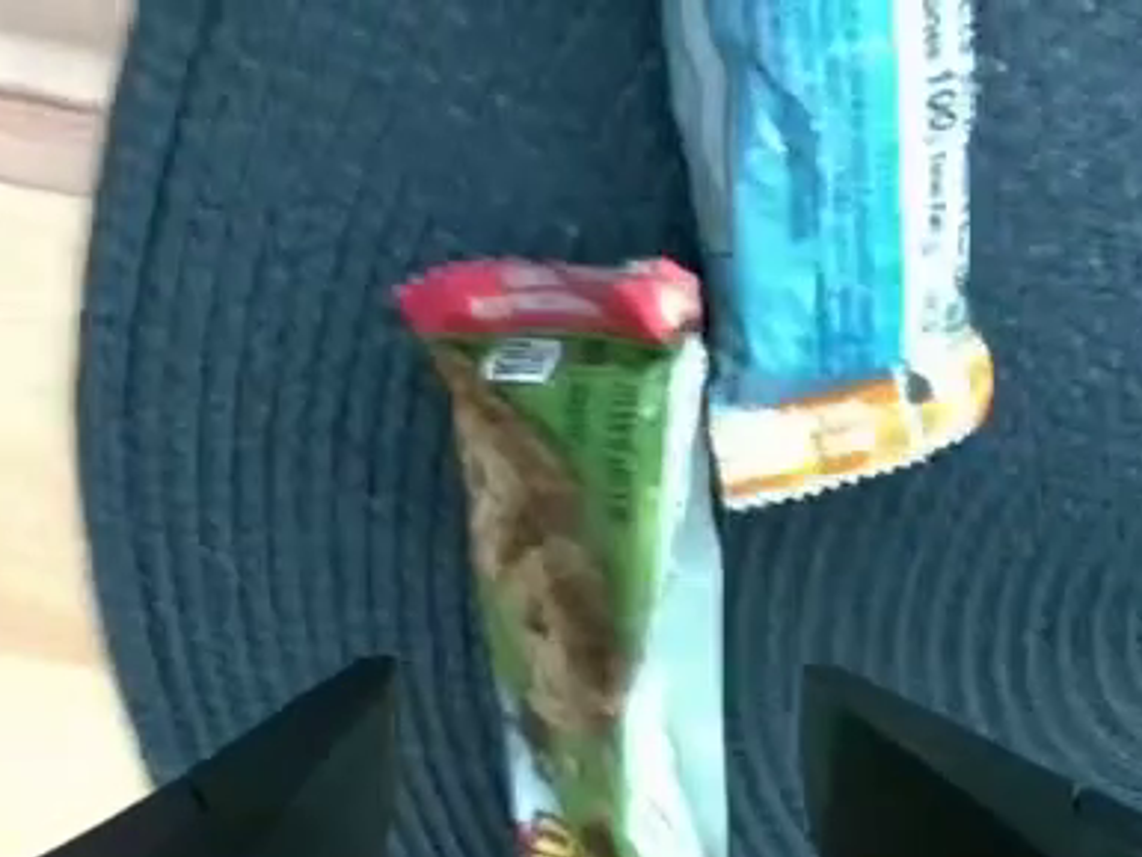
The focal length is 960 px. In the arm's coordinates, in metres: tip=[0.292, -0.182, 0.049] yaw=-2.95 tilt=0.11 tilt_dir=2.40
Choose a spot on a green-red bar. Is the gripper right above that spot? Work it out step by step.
Green-red bar: pixel (579, 621)
Where the gripper would land: (589, 612)
Offset right in the image ≈ 0.000 m
Offset up in the image ≈ -0.002 m
Image right, in the arm's axes = (cos(yaw), sin(yaw)) = (cos(-2.95), sin(-2.95)) = (-0.982, -0.190)
Image up, in the arm's axes = (-sin(yaw), cos(yaw)) = (0.190, -0.982)
Move = offset right × image right + offset up × image up = 0.000 × (-0.982, -0.190) + (-0.002) × (0.190, -0.982) = (0.000, 0.002) m
New position = tip + move = (0.292, -0.182) + (0.000, 0.002) = (0.292, -0.180) m
Distance to move = √(0.000² + 0.002²) = 0.002 m
Lined up (within 0.02 m)? 0.002 < 0.02, so yes
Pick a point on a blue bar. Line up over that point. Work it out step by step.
Blue bar: pixel (832, 206)
Where the gripper would land: (589, 612)
Offset right in the image ≈ 0.031 m
Offset up in the image ≈ 0.051 m
Image right, in the arm's axes = (cos(yaw), sin(yaw)) = (cos(-2.95), sin(-2.95)) = (-0.982, -0.190)
Image up, in the arm's axes = (-sin(yaw), cos(yaw)) = (0.190, -0.982)
Move = offset right × image right + offset up × image up = 0.031 × (-0.982, -0.190) + 0.051 × (0.190, -0.982) = (-0.021, -0.056) m
New position = tip + move = (0.292, -0.182) + (-0.021, -0.056) = (0.271, -0.238) m
Distance to move = √((-0.021)² + (-0.056)²) = 0.060 m
Lined up already (within 0.02 m)? 0.060 ≥ 0.02, so no
